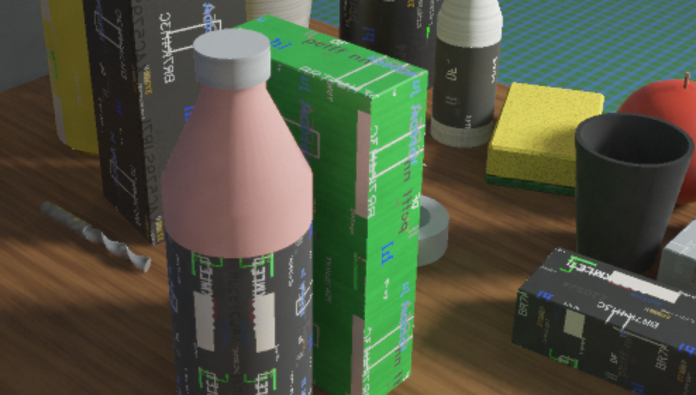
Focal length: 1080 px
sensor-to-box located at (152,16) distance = 22.8 in
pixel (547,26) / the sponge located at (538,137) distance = 75.7 in
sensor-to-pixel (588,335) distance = 21.5 in
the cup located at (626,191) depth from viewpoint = 23.5 in
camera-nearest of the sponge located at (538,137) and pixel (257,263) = Pixel (257,263)
